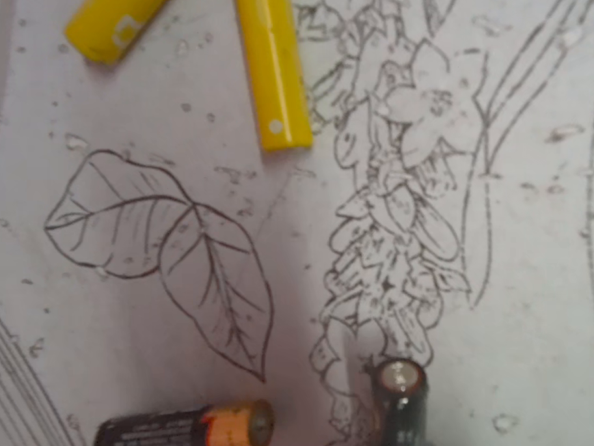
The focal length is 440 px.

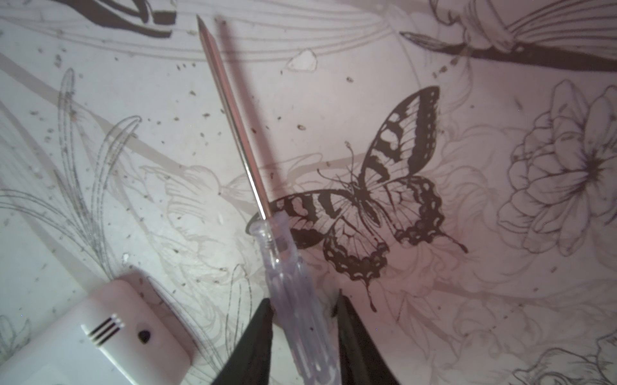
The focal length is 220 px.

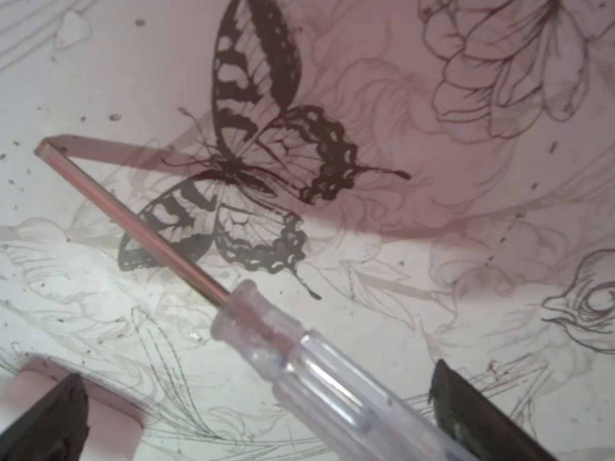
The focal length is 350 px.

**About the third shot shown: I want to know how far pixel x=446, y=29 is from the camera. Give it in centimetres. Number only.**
8.9

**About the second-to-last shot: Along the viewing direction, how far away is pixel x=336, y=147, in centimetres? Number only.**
8.7

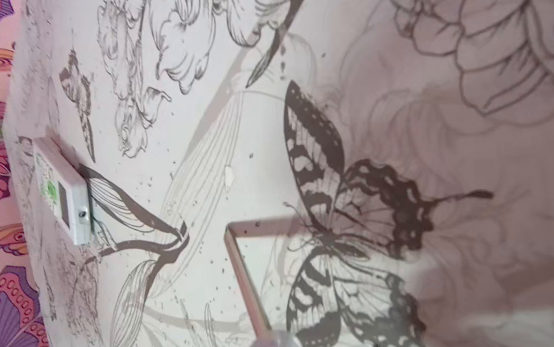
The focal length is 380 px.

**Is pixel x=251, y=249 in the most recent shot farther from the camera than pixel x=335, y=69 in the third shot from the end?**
Yes

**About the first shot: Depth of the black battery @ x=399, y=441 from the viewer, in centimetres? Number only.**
8.8

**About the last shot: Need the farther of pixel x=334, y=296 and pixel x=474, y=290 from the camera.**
pixel x=334, y=296

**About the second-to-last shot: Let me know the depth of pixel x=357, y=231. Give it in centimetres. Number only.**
11.0

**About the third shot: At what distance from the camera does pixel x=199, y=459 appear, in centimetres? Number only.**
15.0

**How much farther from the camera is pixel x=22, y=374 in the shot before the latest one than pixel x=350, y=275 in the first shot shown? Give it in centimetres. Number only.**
2.9

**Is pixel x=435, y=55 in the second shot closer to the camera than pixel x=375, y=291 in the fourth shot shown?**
Yes

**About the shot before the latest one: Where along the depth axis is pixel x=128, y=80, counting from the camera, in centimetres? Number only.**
8.6

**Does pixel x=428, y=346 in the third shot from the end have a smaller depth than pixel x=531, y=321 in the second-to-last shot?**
Yes

